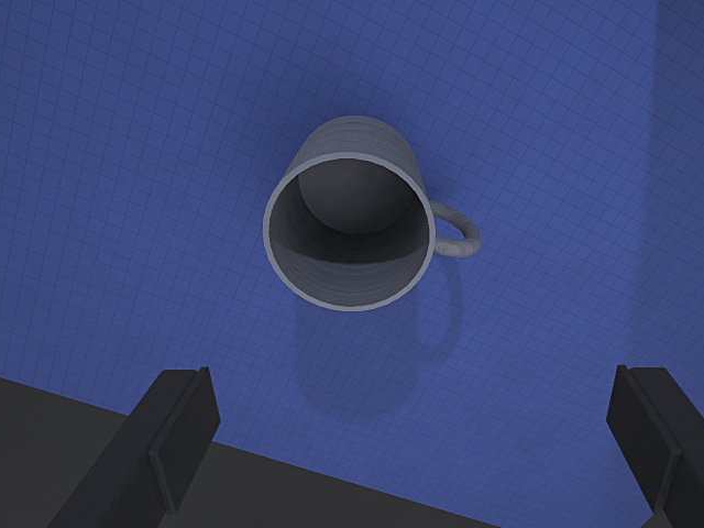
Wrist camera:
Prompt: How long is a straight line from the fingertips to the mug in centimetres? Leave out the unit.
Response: 24.0

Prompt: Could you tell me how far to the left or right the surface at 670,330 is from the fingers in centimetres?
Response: 22.4 to the right

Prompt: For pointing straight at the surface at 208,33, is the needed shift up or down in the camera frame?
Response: up

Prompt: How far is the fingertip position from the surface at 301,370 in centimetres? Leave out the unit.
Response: 30.8

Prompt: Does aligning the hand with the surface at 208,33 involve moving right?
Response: no

